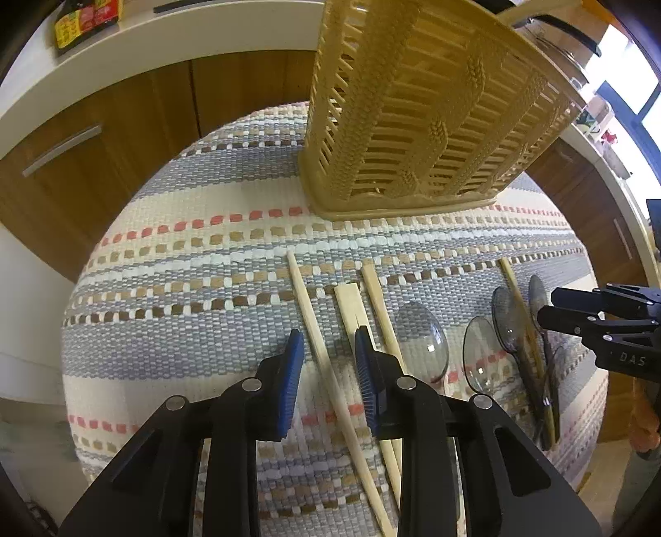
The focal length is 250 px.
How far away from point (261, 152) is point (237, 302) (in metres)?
0.12

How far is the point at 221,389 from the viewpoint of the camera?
0.368ft

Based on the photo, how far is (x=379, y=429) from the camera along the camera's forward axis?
0.212 feet

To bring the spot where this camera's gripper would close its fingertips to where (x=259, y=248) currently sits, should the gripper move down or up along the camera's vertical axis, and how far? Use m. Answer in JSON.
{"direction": "up", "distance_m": 0.050}

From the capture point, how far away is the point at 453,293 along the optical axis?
0.518ft

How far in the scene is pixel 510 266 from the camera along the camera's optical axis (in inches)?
7.05

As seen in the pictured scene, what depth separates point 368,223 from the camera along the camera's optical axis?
164 mm

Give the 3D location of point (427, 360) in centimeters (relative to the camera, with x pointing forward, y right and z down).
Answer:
(13.8, 5.7, 5.1)

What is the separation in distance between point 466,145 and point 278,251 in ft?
0.40

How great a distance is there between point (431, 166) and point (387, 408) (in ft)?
0.40

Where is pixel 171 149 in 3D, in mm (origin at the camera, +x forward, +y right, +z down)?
(214, -175, -137)

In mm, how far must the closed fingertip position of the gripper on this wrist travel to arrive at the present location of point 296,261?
49

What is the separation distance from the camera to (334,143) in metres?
0.11

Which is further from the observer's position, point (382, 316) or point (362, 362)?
point (382, 316)

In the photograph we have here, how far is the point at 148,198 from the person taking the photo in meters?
0.14

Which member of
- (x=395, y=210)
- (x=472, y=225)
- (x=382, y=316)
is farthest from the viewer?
(x=472, y=225)

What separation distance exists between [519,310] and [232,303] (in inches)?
8.24

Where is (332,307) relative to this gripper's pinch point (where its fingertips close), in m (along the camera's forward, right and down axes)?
(0.009, 0.001, -0.017)

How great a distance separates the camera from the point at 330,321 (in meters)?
0.14

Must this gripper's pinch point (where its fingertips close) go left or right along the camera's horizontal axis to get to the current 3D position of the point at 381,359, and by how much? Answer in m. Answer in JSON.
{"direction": "right", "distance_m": 0.019}

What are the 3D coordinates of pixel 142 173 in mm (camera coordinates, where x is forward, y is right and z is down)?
(220, -221, -118)

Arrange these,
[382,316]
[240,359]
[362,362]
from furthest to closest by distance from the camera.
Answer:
[382,316]
[240,359]
[362,362]

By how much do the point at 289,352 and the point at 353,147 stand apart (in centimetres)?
9.3

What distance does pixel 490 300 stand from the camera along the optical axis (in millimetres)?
162

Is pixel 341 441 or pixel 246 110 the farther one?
pixel 246 110

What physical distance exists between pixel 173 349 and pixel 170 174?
0.411 ft
